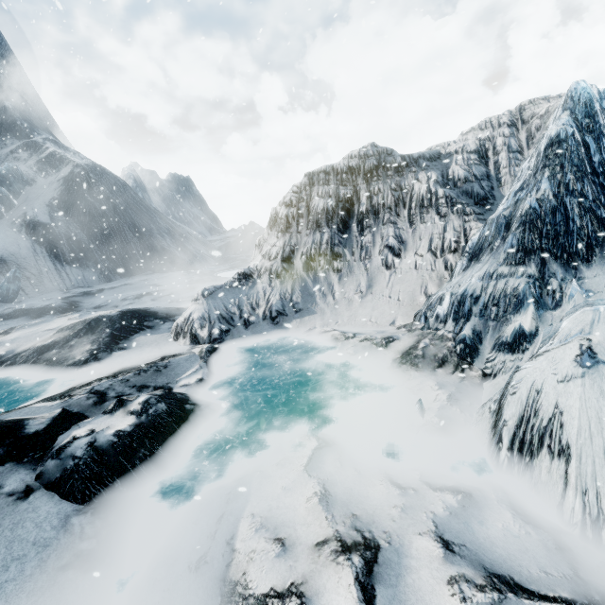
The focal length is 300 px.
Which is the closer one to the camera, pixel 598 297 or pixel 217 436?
pixel 217 436

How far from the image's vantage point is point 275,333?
26.8 ft

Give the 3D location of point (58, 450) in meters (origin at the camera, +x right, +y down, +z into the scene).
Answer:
(-2.97, 1.80, 3.67)

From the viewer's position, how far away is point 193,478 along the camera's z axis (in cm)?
384

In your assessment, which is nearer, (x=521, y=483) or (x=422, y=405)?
(x=521, y=483)

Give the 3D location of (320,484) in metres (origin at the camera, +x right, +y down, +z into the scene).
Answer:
(0.20, 1.94, 3.23)

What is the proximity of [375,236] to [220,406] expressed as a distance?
7.21 m

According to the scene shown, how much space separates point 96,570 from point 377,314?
6820mm

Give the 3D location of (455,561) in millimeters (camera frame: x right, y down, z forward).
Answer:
(1145, 1947, 2270)

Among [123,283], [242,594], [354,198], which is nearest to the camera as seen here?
[242,594]

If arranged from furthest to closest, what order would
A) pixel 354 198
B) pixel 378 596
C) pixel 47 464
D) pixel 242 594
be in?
1. pixel 354 198
2. pixel 47 464
3. pixel 242 594
4. pixel 378 596

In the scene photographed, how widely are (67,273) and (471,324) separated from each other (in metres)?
25.5

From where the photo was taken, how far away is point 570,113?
732 centimetres

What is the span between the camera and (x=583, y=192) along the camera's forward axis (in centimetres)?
621

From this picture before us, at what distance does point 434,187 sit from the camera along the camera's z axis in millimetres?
9797

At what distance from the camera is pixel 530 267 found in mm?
5793

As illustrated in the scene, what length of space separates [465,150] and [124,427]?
12.8 m

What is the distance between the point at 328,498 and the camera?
3.02 m

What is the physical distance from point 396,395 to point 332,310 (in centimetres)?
406

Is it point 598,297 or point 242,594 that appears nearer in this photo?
point 242,594

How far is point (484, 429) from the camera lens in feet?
12.3

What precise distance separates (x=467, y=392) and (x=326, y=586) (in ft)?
11.0

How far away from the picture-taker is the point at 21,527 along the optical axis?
2965 mm
